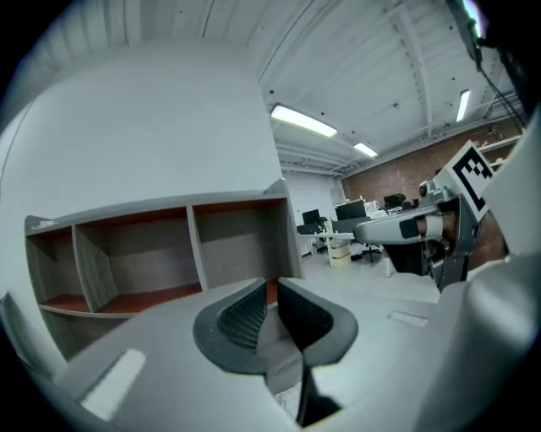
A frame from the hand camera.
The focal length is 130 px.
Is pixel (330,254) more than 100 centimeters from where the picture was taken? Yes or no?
yes
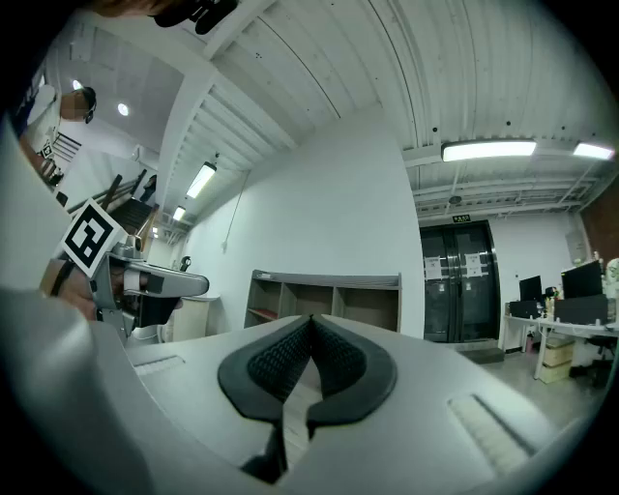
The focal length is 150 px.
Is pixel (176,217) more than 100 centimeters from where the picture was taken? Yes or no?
yes
